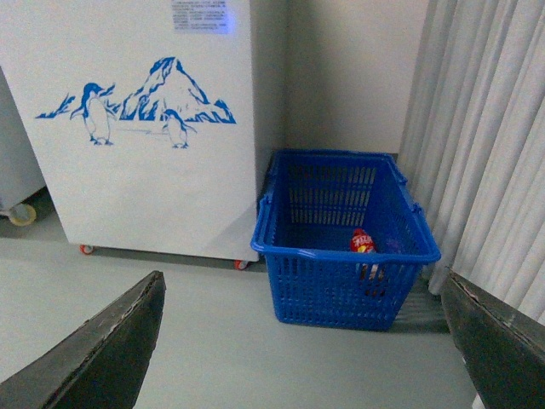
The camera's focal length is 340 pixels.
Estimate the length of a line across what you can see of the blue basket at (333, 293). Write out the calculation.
Physical size ≈ 32.8 cm
Edges: (253, 233), (436, 246)
Apparent size = √((436 - 253)² + (246 - 233)²) = 183 px
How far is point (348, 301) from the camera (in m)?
0.711
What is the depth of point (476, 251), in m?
0.641
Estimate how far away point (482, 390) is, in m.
0.085
